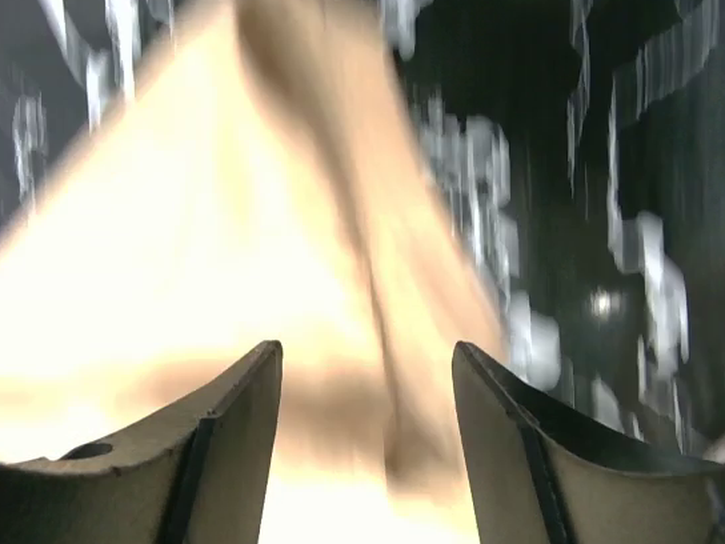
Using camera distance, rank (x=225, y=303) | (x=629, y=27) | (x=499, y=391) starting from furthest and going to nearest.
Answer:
(x=225, y=303)
(x=629, y=27)
(x=499, y=391)

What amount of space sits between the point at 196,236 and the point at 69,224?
0.231ft

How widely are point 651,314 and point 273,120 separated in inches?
6.16

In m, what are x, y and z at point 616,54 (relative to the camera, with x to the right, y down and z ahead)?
(0.074, -0.064, 0.151)

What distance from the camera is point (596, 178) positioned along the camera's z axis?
171 mm

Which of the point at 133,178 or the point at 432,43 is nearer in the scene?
the point at 432,43

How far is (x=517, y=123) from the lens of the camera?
0.169 meters

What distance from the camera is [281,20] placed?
17.4 centimetres

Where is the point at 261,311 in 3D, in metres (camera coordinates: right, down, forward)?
(-0.046, 0.018, 0.242)

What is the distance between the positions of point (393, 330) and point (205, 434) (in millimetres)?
141

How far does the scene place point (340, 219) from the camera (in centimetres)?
20.3

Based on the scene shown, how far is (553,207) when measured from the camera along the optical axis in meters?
0.180

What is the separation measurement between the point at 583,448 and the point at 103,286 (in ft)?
0.837

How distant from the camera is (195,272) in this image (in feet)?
0.802

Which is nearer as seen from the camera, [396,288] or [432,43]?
[432,43]

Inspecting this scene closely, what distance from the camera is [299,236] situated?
0.704ft

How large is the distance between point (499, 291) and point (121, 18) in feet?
0.566

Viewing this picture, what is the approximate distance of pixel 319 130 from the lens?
7.45 inches

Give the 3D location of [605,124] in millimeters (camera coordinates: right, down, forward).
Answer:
(76, -46, 162)

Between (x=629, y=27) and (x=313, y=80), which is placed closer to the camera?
(x=629, y=27)

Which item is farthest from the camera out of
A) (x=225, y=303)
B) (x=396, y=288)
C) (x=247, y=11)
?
(x=225, y=303)

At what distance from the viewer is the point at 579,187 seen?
174mm
